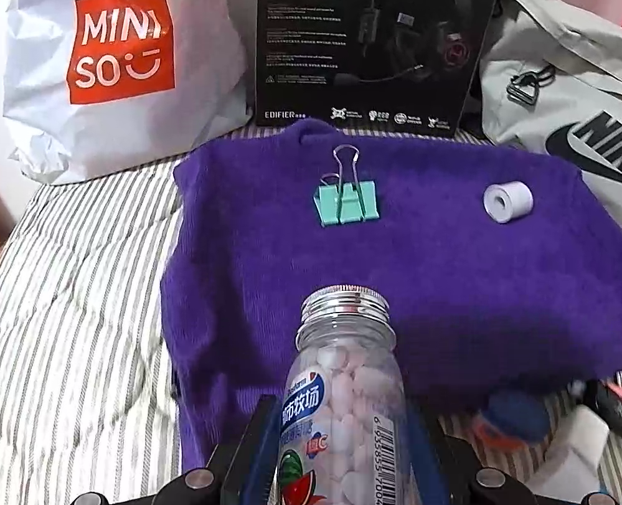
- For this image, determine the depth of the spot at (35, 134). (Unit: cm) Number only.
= 26.9
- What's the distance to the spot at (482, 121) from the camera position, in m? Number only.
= 0.388
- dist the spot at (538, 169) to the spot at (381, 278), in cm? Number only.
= 20.8
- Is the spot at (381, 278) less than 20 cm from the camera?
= no
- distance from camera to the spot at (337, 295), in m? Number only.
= 0.111
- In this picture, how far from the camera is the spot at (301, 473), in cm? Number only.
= 7.9
